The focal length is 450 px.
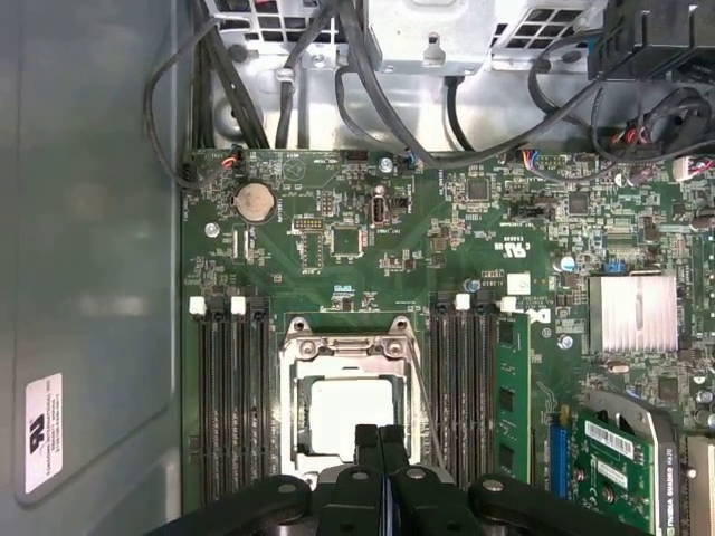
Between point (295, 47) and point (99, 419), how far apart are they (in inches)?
8.13

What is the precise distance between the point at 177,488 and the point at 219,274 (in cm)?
11.6

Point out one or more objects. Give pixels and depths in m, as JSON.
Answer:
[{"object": "green circuit board", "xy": [335, 246], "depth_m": 0.242}, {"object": "cpu cover", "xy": [346, 344], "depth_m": 0.235}]

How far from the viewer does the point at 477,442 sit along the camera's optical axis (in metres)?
0.241

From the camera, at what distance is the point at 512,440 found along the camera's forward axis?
22.3 centimetres

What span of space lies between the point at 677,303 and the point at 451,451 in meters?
0.156

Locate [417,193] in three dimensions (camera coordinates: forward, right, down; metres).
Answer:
(0.246, 0.034, -0.044)

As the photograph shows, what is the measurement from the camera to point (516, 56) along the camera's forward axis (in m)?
0.263

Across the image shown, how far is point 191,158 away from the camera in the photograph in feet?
0.784

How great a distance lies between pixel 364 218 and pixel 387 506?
15.9cm

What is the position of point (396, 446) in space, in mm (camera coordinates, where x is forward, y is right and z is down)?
(135, 13, 53)

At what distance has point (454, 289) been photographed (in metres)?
0.245

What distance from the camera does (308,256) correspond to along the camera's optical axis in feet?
0.791

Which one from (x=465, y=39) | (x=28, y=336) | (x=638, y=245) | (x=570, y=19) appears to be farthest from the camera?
(x=638, y=245)

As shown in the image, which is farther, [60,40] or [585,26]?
[585,26]

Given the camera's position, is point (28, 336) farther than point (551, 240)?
No

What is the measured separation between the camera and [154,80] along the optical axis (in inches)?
7.90

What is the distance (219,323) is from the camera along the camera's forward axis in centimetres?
23.1
